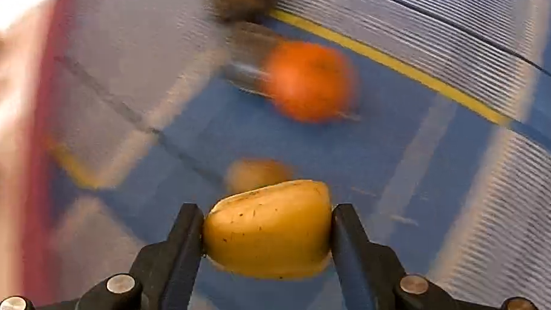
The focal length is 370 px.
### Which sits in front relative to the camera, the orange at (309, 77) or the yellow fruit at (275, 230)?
The yellow fruit is nearer the lens.

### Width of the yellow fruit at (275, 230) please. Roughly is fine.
Roughly 4 centimetres.

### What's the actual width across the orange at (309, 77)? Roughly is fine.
The orange at (309, 77): about 4 centimetres.

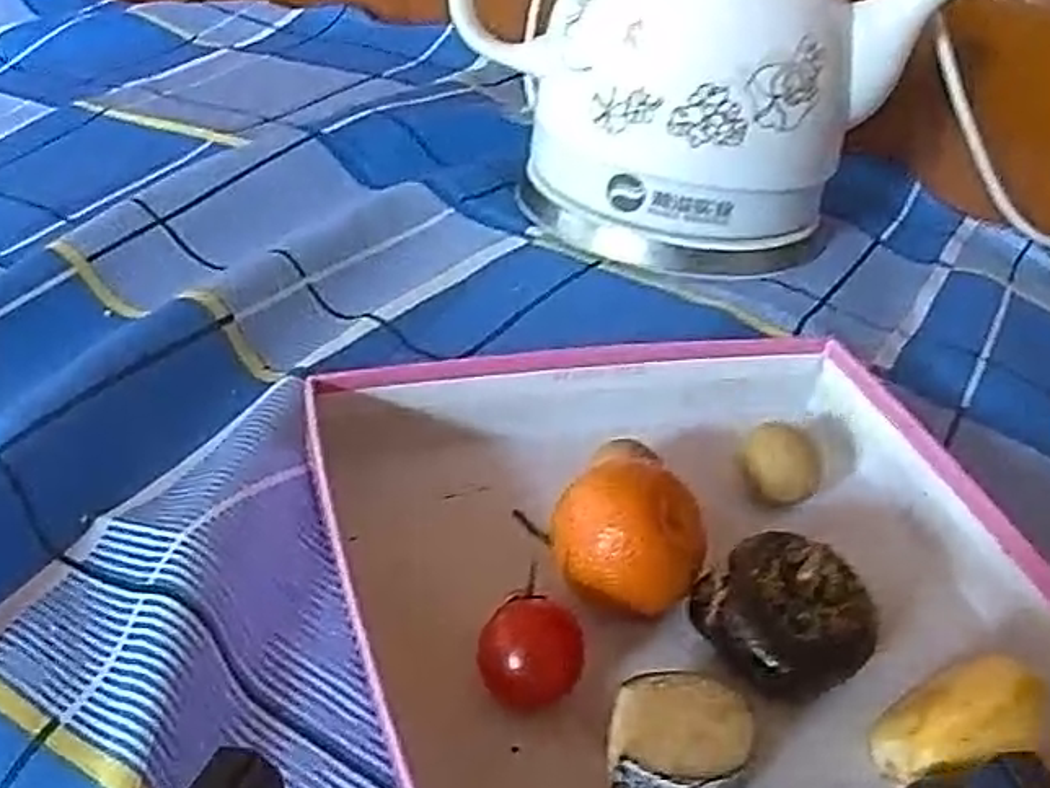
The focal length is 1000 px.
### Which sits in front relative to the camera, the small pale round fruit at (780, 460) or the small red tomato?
The small red tomato is nearer the lens.

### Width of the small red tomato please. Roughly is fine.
Roughly 3 centimetres.

